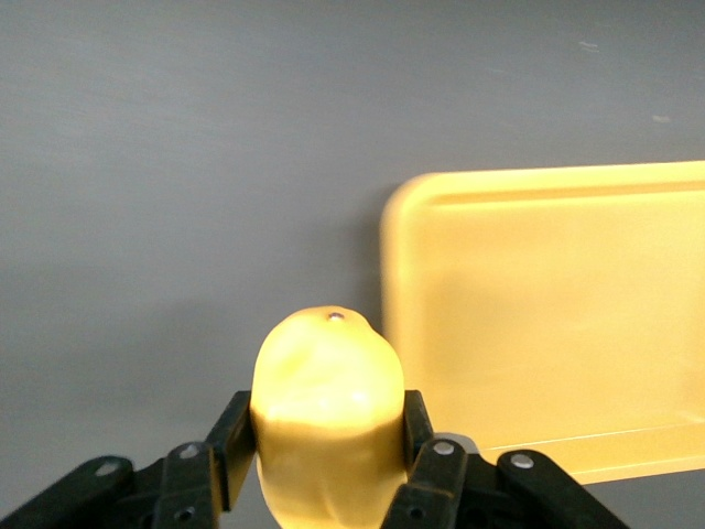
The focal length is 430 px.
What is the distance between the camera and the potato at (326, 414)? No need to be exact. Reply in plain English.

The estimated depth of the potato at (326, 414) from the camera is 0.13 meters.

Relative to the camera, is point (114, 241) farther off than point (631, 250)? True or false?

false

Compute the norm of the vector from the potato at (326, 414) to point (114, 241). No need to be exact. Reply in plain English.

The segment joining the potato at (326, 414) and point (114, 241) has a length of 0.23 meters.

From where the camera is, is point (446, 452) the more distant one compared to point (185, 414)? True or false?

false

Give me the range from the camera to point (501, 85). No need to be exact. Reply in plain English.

The depth of point (501, 85) is 0.30 meters.

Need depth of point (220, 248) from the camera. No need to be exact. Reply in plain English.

The depth at point (220, 248) is 0.30 meters.

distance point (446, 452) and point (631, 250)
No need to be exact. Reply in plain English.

The vector from point (446, 452) to point (631, 250) has a length of 0.31 meters.

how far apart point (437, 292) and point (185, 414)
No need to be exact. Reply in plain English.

distance from point (437, 292) to point (185, 414) is roughly 0.22 meters

